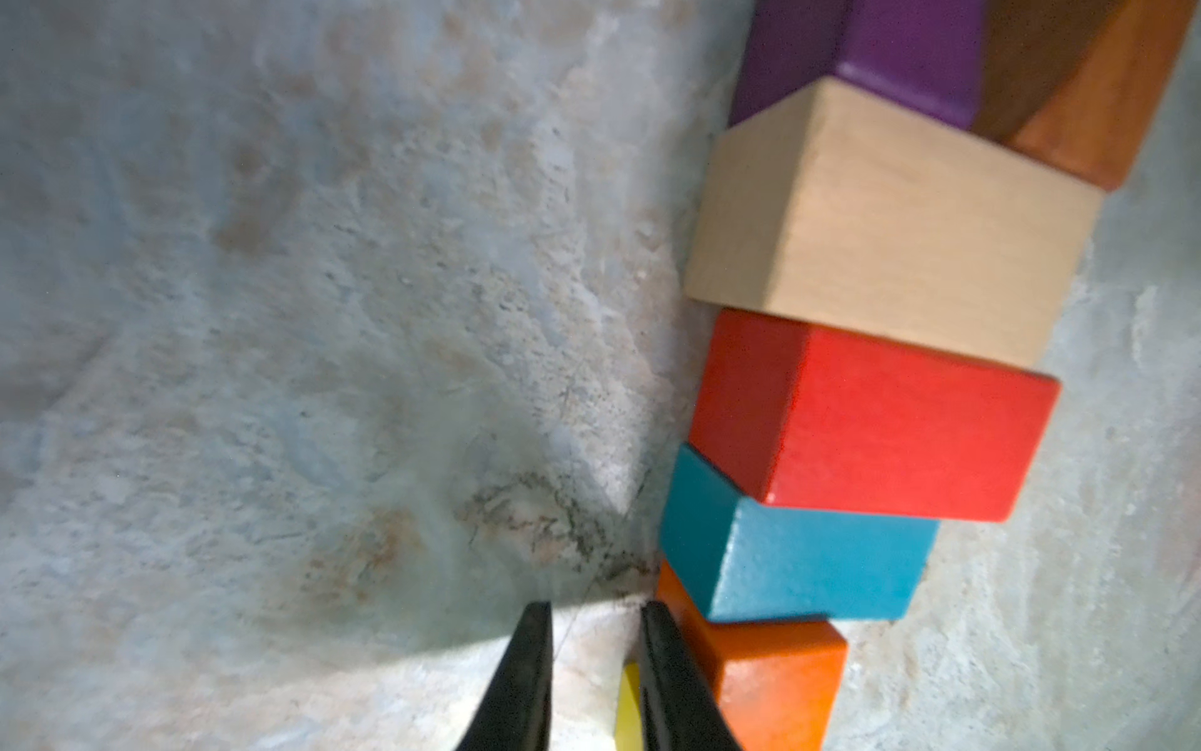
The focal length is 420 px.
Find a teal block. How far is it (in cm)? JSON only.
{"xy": [760, 561], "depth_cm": 7.9}
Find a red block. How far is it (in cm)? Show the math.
Pixel: (840, 420)
Edges: (852, 511), (890, 340)
Apparent size = √((890 - 852)² + (511 - 340)²) = 175 px
Physical size ≈ 2.9 cm
Depth = focal length · physical size / apparent size = 420 · 2.9 / 175 = 7.0 cm
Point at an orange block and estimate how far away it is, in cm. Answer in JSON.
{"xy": [769, 666], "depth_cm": 7.9}
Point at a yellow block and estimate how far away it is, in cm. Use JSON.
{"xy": [627, 702], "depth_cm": 10.5}
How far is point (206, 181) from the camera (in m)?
0.066
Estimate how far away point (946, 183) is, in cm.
6.3
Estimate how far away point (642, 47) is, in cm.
7.5
